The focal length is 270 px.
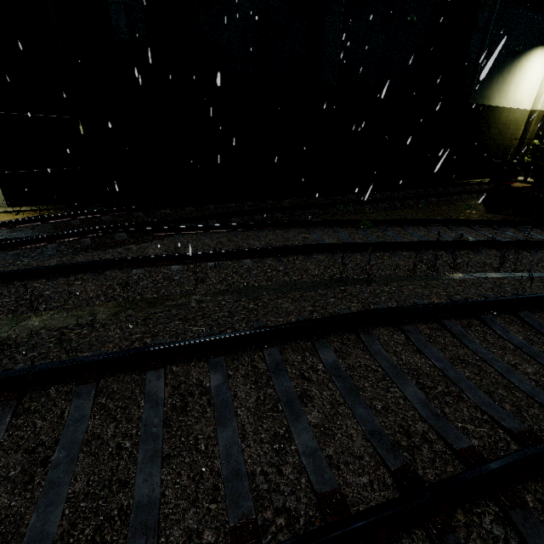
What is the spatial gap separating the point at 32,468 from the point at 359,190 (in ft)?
48.5

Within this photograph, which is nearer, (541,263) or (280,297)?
(280,297)

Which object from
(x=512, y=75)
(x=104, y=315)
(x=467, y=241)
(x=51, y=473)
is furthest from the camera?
(x=512, y=75)

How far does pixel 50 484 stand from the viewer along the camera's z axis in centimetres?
213

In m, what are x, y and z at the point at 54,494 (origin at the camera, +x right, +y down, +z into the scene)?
(-1.65, 1.69, 2.07)

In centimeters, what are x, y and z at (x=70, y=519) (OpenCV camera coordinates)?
(-144, 176, 194)

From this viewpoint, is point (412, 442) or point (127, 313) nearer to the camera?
point (412, 442)

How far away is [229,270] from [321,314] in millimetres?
2288

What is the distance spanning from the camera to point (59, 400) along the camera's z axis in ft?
9.17

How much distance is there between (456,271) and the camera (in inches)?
241

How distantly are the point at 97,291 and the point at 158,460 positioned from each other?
3574mm

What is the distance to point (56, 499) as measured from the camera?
204 cm

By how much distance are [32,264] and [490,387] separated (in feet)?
26.3

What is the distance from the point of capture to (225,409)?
2.75 metres

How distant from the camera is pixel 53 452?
2346 mm

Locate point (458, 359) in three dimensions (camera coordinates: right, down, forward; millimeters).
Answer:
(2397, 1119, 3494)

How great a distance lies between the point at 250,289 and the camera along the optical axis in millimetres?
5250

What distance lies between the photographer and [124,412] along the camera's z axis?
2.70m

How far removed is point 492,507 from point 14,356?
5071mm

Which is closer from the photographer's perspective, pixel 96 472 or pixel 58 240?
pixel 96 472

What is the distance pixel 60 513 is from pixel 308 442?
1.93m

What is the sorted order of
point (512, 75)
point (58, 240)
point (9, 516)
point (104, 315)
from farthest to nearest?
point (512, 75) → point (58, 240) → point (104, 315) → point (9, 516)

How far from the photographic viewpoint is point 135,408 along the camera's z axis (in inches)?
108
